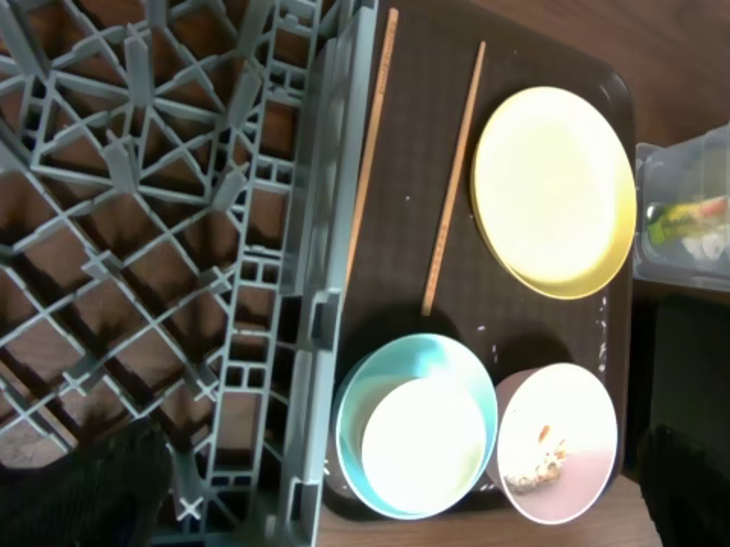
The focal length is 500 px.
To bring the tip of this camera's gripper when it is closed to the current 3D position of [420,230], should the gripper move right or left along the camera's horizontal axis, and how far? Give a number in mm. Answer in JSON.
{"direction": "right", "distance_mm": 38}

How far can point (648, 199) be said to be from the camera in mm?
476

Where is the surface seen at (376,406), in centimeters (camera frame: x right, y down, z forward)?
(0.7, 7.7, 28.7)

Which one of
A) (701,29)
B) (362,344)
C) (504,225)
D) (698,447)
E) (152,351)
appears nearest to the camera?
(698,447)

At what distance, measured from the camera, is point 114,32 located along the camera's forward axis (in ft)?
0.97

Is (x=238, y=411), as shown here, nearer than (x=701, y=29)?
Yes

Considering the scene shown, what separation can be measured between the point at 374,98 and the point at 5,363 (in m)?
0.29

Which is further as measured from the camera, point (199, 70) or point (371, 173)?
point (371, 173)

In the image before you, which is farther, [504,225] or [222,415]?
[504,225]

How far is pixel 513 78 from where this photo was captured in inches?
16.80

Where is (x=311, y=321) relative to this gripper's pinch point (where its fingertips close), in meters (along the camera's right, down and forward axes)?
(-0.034, -0.008, 0.173)

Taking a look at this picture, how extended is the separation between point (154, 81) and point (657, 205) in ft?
1.50

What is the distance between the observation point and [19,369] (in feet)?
0.93

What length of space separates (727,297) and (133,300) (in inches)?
23.26

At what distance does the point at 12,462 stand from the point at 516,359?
1.133ft

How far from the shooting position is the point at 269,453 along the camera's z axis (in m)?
0.32

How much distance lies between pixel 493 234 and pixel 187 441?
0.892 ft

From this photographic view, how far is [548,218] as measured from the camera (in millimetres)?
430

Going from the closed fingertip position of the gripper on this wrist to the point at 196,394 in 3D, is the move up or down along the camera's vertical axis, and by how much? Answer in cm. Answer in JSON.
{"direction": "down", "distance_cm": 4.0}

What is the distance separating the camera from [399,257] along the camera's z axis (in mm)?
373

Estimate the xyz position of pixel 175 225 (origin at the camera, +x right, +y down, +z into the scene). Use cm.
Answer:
(-11.6, -3.0, 31.4)

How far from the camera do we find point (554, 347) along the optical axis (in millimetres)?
425

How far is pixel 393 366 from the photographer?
0.32m

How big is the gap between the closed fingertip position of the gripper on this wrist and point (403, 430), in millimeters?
213

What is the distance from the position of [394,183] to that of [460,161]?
62 mm

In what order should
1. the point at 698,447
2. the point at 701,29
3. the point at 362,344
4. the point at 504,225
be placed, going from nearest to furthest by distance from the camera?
the point at 698,447 → the point at 362,344 → the point at 504,225 → the point at 701,29

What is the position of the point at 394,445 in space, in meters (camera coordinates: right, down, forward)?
(0.018, 0.104, 0.296)
